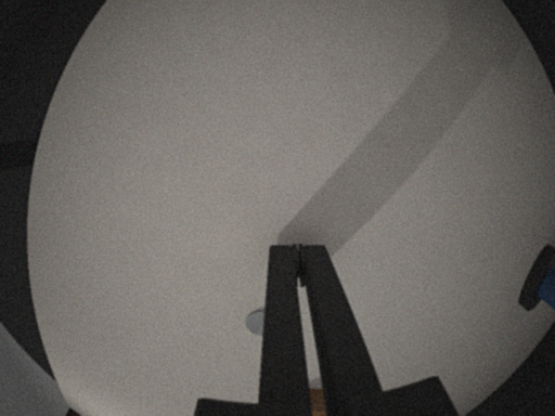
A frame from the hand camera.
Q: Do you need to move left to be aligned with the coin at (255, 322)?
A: Yes
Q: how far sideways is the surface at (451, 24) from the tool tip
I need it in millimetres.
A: 103 millimetres to the right
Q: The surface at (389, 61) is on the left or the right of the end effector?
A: Right
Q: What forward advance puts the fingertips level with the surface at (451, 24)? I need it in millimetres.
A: 8 millimetres
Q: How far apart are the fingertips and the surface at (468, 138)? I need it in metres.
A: 0.129 metres
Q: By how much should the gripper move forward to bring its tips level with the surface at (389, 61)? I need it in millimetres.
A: 5 millimetres
